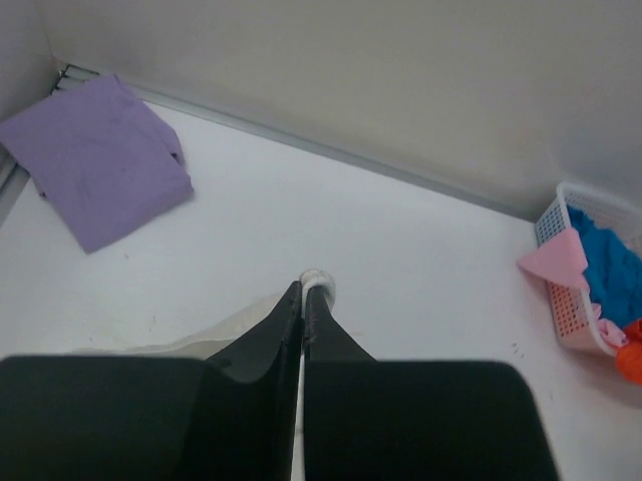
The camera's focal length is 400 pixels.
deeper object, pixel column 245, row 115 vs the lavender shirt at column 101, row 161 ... Pixel column 245, row 115.
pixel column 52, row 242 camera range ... 20.1 in.
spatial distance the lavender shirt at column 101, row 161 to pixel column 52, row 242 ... 5.0 in.
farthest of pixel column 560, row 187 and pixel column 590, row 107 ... Pixel column 560, row 187.
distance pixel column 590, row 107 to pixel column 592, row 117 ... 1.0 in.
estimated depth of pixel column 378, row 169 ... 30.2 in.
